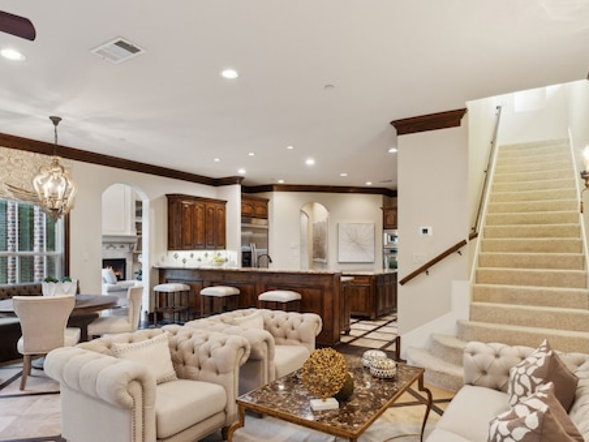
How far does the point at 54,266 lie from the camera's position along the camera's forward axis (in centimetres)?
581

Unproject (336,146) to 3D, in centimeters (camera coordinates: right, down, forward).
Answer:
(62, -109, 593)

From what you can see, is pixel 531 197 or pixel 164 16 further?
pixel 531 197

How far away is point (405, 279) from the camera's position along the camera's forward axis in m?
4.61

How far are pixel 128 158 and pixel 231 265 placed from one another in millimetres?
3036

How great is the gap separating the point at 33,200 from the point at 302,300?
404cm

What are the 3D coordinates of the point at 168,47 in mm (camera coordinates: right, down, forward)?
(-923, -1264, 2948)

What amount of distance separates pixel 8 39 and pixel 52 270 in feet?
12.9

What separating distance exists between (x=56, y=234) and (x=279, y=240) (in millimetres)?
4640

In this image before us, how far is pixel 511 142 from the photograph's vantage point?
7225 mm

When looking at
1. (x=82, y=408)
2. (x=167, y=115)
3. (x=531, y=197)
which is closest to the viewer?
(x=82, y=408)

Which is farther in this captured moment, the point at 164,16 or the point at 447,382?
the point at 447,382

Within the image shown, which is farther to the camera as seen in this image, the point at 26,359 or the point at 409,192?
the point at 409,192

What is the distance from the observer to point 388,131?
5145 mm

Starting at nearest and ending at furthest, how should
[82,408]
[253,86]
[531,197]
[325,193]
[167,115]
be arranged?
[82,408] < [253,86] < [167,115] < [531,197] < [325,193]

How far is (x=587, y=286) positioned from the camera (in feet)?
13.2

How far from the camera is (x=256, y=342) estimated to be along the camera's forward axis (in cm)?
303

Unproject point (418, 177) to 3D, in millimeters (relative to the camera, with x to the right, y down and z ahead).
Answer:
(1444, -491, 4650)

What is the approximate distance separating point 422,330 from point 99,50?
4132 millimetres

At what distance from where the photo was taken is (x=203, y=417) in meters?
2.49

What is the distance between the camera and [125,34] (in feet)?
9.08

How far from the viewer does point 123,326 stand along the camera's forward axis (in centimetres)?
451

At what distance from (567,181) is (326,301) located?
3731 millimetres
